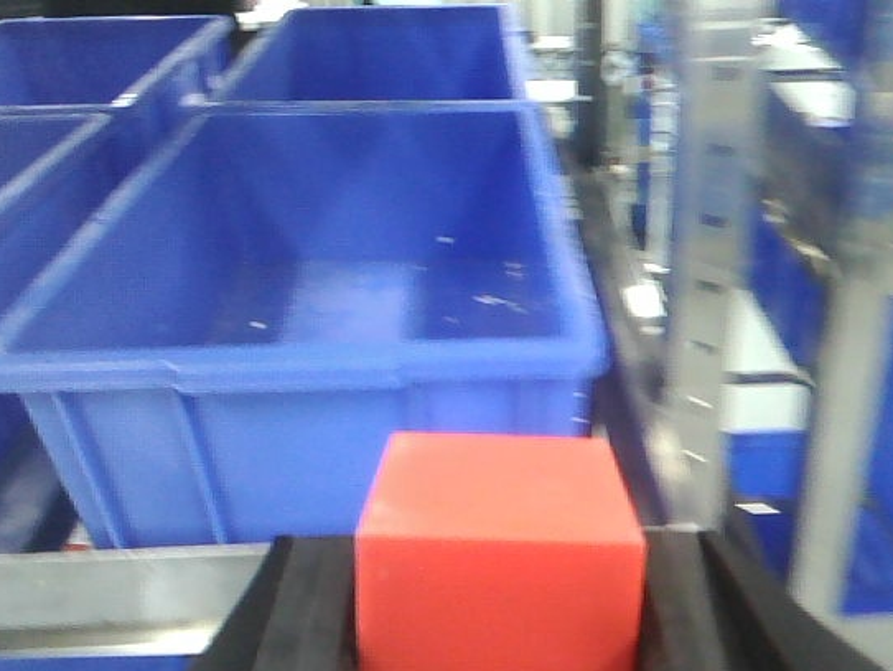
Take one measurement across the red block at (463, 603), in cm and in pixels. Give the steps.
True size ≈ 3.4 cm
Edge pixels: (356, 600), (641, 608)
Size in pixels = √((641 − 356)² + (608 − 600)²) = 285 px
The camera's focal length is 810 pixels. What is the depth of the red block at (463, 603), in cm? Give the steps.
Depth = focal length × true size ÷ size in pixels = 810 × 3.4 ÷ 285 = 9.7 cm
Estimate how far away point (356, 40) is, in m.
1.225
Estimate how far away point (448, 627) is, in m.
0.097
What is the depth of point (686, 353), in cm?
67.2
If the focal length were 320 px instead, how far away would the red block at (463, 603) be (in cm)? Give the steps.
Depth = focal length × true size ÷ size in pixels = 320 × 3.4 ÷ 285 = 3.8 cm
